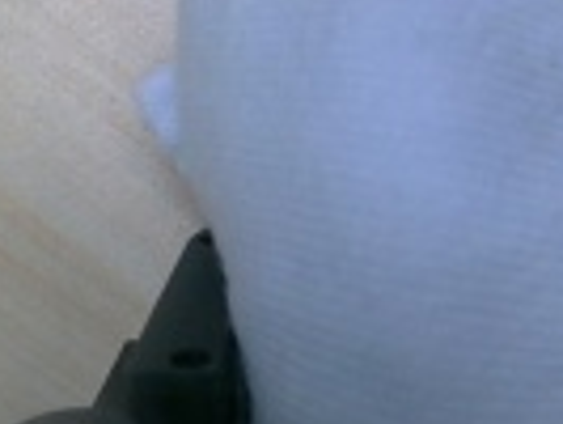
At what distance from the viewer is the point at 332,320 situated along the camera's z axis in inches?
2.80

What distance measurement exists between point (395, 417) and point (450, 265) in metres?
0.013

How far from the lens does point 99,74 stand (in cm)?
11.7

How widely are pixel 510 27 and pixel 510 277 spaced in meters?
0.019

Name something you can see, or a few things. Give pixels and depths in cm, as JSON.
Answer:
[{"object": "rolled white sock", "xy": [463, 150], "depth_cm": 6.8}]

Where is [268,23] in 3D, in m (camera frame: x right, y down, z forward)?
(-0.001, -0.015, 0.073)

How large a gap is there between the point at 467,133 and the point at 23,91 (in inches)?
2.70

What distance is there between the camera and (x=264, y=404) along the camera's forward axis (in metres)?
0.076

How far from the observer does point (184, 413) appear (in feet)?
0.239

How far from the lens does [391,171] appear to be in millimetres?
69

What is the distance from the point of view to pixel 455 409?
6.9 cm

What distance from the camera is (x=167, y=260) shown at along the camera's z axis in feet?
0.373

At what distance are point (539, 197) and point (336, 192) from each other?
0.050 feet

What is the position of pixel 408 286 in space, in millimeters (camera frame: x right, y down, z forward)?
(10, 6, 69)

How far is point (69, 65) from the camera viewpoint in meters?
0.118
